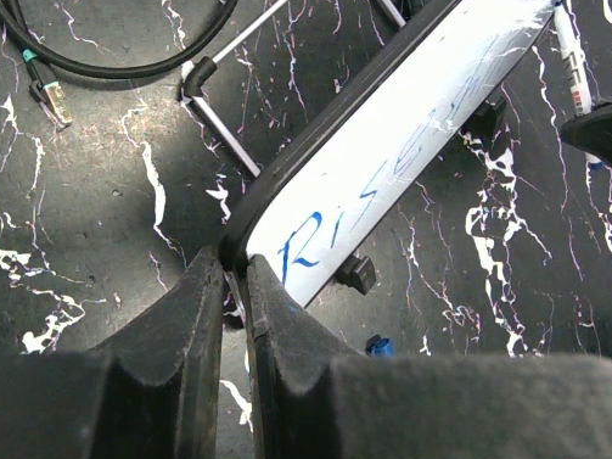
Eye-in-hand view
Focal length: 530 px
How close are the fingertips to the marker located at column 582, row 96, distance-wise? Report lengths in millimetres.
322
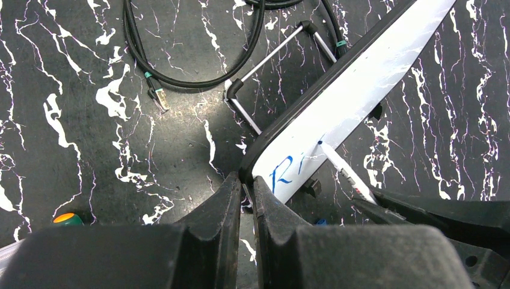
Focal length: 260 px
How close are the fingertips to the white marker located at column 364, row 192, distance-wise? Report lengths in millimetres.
143
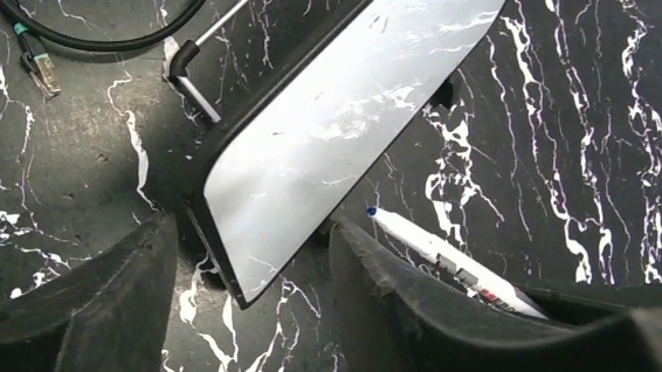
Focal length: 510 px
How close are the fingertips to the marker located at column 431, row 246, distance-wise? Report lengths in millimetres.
82
